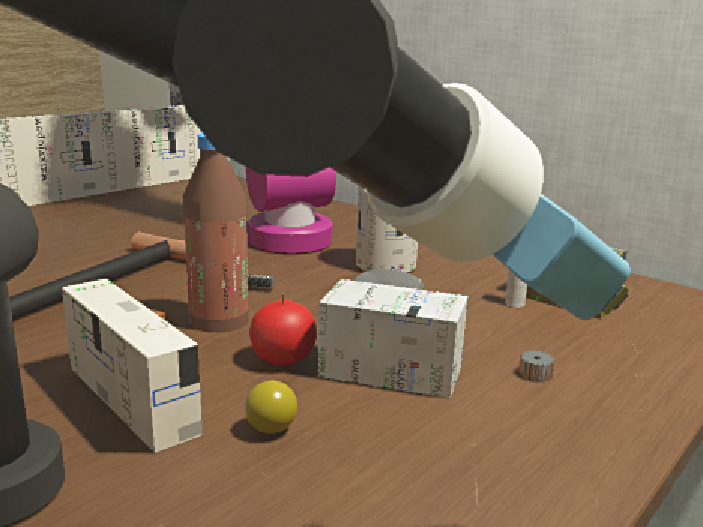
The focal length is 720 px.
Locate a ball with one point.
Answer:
(271, 407)

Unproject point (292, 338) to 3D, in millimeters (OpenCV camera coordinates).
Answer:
(-55, 71, 678)

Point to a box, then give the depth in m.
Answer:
(391, 337), 0.650 m

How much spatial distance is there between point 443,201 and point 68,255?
0.822 metres

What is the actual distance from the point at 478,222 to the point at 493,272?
0.703 m

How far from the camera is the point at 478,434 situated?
1.954ft

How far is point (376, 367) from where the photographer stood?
66.4 centimetres

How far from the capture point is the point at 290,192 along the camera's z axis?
1.018 metres

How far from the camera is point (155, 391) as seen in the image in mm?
546

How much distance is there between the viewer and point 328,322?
26.14 inches

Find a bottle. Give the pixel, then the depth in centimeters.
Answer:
[215, 243], 74.4 centimeters

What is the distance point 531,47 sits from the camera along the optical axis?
1.067 metres

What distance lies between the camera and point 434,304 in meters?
0.663

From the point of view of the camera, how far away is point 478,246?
1.036ft

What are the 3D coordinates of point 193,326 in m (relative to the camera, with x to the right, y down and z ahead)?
(-0.170, 0.069, 0.786)

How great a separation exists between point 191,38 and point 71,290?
47.7 cm
